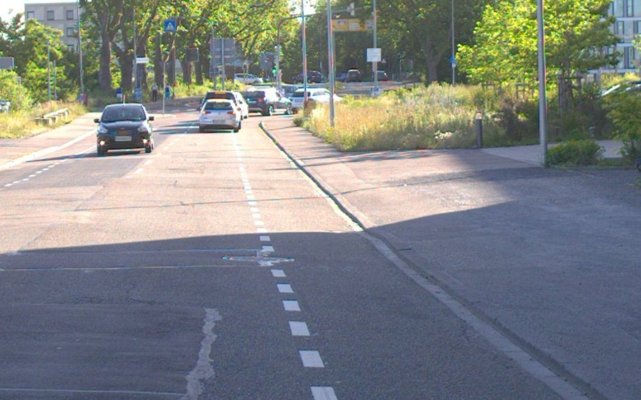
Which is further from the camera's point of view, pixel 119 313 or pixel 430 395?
pixel 119 313

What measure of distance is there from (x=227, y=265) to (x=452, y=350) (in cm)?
805

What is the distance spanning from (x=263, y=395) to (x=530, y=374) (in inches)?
96.9

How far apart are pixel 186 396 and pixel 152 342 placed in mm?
2717

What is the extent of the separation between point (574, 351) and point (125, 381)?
380 centimetres

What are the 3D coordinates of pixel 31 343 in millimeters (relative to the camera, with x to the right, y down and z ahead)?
(-1870, 921, 14148)

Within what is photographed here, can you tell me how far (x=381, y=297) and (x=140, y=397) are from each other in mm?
7883

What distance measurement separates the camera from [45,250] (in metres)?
25.2

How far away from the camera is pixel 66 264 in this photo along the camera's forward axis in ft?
73.5

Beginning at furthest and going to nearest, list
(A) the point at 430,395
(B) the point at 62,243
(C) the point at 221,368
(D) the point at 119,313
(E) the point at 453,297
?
(B) the point at 62,243 → (E) the point at 453,297 → (D) the point at 119,313 → (C) the point at 221,368 → (A) the point at 430,395

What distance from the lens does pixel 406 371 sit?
1359cm

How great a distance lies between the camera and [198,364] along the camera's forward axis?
13.4 m

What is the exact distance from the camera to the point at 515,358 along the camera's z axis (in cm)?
1496

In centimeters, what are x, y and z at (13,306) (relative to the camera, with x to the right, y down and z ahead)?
(-241, 83, 1717)

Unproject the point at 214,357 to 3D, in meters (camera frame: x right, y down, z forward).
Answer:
(-0.67, 0.99, 13.87)

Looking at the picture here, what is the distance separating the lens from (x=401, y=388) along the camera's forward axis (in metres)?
12.6

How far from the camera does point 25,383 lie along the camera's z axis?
12043 millimetres

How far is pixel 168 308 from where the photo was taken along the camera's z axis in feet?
57.6

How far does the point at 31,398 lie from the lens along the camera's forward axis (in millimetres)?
11500

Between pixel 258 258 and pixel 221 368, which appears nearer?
pixel 221 368

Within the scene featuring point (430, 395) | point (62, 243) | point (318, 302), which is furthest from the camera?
point (62, 243)

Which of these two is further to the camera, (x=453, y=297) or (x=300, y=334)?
(x=453, y=297)

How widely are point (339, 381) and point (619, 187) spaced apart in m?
26.6
